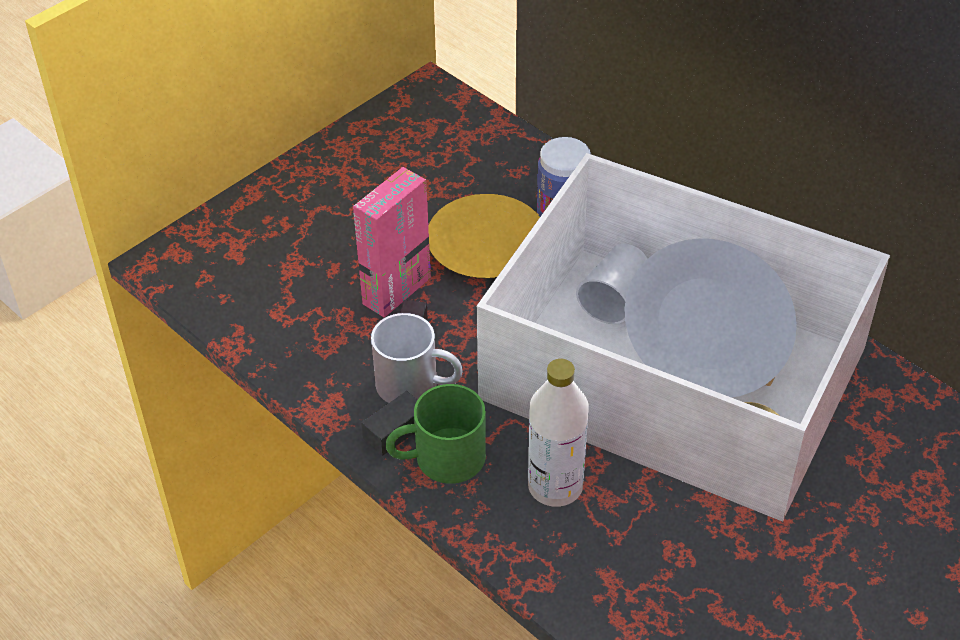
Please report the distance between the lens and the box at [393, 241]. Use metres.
1.90 m
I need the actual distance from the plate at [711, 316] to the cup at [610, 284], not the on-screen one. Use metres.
0.14 m
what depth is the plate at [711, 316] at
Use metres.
1.84 m
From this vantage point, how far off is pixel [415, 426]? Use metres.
1.76 m
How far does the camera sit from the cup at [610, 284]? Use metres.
1.90 m
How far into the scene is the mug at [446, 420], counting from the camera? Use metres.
1.83 m
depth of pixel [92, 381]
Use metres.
2.96 m
